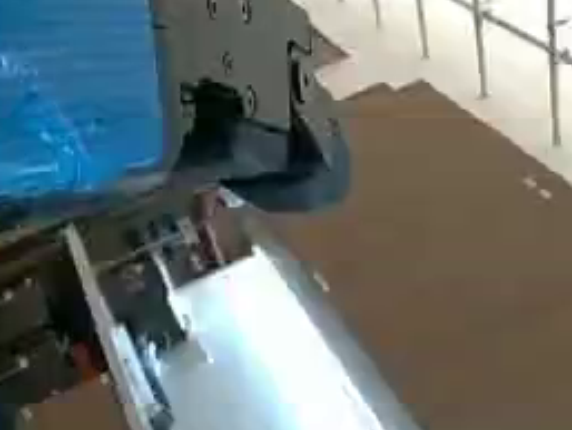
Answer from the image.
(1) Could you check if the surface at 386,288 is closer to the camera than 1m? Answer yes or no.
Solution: No
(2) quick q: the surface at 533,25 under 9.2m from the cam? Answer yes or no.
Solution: Yes
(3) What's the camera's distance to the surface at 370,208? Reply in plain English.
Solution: Approximately 3.06m.
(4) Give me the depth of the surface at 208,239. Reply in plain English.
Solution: About 3.64m.
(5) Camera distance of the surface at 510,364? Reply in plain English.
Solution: Approximately 2.32m.
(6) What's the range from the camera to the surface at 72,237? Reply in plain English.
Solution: Depth: 3.45m.
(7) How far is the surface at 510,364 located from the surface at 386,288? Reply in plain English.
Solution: approx 0.49m
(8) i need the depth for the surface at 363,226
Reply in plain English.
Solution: Roughly 2.98m.
